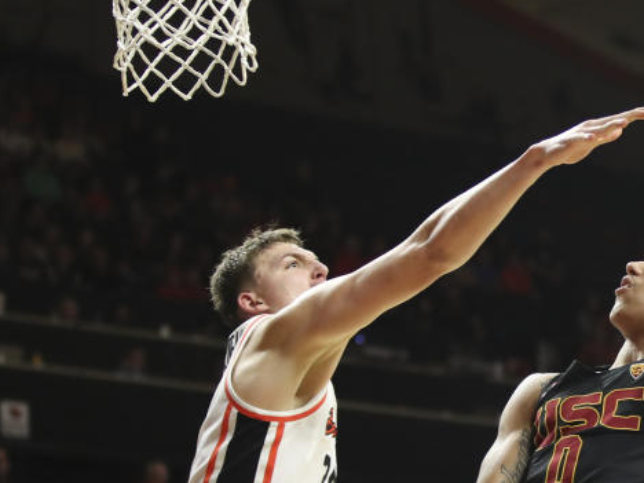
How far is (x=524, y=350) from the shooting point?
16515 mm

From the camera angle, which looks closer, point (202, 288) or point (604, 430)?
point (604, 430)

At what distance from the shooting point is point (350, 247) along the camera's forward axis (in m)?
16.3

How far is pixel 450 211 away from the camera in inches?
144

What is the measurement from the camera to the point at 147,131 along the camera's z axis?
17272mm

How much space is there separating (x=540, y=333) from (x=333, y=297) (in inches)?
528

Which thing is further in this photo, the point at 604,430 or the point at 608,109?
the point at 608,109

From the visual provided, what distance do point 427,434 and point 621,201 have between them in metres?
8.77

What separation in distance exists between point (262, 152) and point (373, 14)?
2.70 m

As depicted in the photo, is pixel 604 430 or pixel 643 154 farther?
pixel 643 154

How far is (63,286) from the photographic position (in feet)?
42.8

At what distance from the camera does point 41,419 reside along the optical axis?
1174 cm

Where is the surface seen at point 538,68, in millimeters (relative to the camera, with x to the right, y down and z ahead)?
(2812, -2254, 21420)

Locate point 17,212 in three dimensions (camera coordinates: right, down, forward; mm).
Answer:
(-2602, -247, 14417)

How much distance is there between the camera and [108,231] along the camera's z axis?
14993 millimetres

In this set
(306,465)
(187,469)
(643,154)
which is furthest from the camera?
(643,154)

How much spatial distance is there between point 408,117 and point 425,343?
5985 millimetres

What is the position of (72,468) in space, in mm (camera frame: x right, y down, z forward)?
(-1771, 1615, 11931)

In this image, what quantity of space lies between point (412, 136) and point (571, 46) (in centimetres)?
228

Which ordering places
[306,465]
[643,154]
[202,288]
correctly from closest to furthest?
[306,465] → [202,288] → [643,154]

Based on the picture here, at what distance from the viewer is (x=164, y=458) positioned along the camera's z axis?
39.4ft

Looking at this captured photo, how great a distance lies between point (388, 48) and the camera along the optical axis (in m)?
20.5

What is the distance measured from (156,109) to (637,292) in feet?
47.5
